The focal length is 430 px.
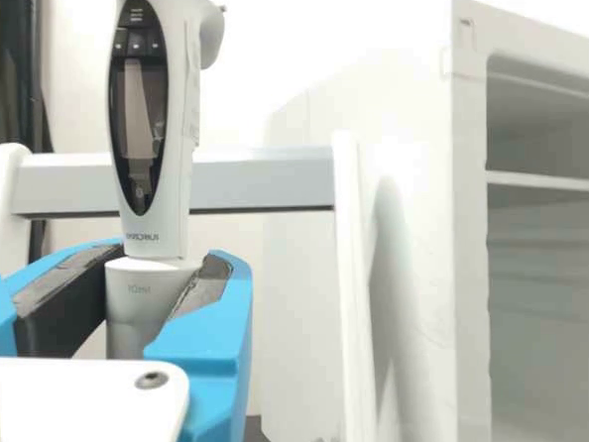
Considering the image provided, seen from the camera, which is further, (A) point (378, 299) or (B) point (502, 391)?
(B) point (502, 391)

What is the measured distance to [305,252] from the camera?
1.568 feet

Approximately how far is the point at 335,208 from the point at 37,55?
3.585 feet

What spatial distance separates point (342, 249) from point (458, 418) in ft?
0.445

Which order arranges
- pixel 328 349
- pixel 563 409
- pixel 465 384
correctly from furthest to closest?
pixel 563 409
pixel 328 349
pixel 465 384

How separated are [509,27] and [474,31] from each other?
3.7cm

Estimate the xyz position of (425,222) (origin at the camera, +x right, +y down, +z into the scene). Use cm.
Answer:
(9.5, 0.1, 31.5)

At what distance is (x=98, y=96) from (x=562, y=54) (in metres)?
1.054

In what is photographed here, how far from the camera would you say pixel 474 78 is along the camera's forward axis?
30.4cm

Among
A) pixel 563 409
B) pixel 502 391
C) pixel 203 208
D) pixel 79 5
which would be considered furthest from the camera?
pixel 79 5

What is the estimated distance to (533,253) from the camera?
547 millimetres

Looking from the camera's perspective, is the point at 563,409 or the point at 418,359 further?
the point at 563,409

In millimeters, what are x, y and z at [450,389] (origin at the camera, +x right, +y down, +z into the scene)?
(105, 114, 294)

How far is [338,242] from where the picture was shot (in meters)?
0.312

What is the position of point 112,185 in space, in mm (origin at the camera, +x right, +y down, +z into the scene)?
(-140, -27, 334)

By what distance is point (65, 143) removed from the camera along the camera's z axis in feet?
3.614

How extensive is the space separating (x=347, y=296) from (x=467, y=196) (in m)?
0.107

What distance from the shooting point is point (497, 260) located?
59.3cm

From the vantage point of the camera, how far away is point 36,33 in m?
1.090

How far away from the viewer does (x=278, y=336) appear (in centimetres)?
54.5

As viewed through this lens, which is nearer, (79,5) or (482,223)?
(482,223)

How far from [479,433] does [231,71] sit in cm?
97.1

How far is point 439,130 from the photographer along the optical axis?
0.304 m
